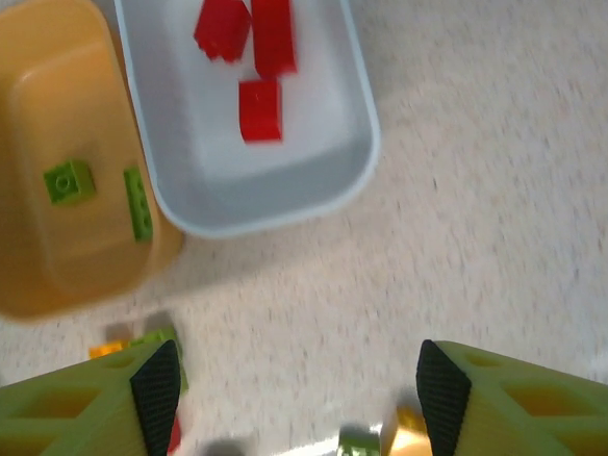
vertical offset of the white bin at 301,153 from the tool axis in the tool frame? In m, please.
down by 0.034
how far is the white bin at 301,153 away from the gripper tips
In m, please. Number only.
0.254
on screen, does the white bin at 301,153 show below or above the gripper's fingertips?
above
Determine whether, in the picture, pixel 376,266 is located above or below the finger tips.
above
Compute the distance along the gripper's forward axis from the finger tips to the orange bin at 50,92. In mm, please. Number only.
320
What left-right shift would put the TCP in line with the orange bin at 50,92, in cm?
left by 22.9
